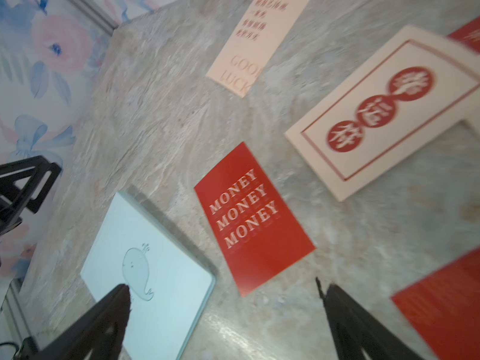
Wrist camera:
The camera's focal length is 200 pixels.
Input: From this photo, how wide is the red card at (262,238)?
a: 27.9 centimeters
b: 48.8 centimeters
c: 9.2 centimeters
d: 16.0 centimeters
Output: c
Input: open gripper how much for the red-and-cream card at (420,84)?
a: 5.0 centimeters
b: 9.4 centimeters
Output: b
Input: Please tell me how long the red card at (262,238) is.
a: 3.9 centimeters
b: 14.3 centimeters
c: 2.0 centimeters
d: 7.4 centimeters
Output: b
